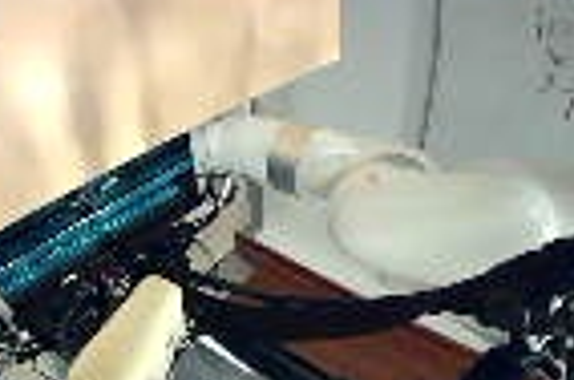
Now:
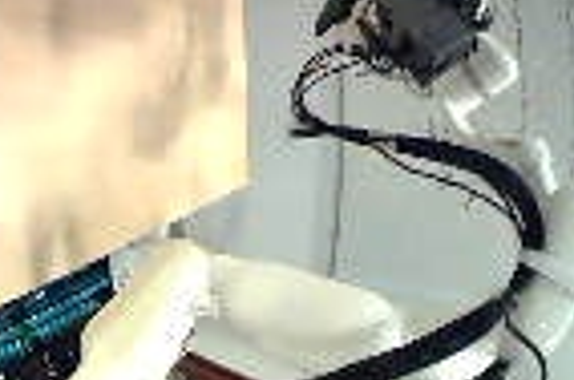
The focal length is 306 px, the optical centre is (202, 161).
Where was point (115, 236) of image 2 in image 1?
[194, 115]
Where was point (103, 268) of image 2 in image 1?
[182, 150]
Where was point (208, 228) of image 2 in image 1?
[281, 120]
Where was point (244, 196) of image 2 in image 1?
[323, 85]
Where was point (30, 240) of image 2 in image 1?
[95, 115]
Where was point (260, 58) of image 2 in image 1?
out of view
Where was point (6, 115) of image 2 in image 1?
out of view
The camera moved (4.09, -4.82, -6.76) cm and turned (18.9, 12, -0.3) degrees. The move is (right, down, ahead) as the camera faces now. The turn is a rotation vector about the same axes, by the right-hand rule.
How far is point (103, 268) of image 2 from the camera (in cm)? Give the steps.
In image 1: (182, 150)
Lens distortion: too large to triangulate
Estimated depth ≈ 48.3 cm
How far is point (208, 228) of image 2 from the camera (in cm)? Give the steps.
In image 1: (281, 120)
Lens distortion: small
Corrected for the turn = (281, 120) rotated by (-18.9, -12, 0.3) degrees = (215, 222)
Disparity in x = 215 - 208 = 7 px, too small to triangulate
Estimated depth ≈ 151.4 cm
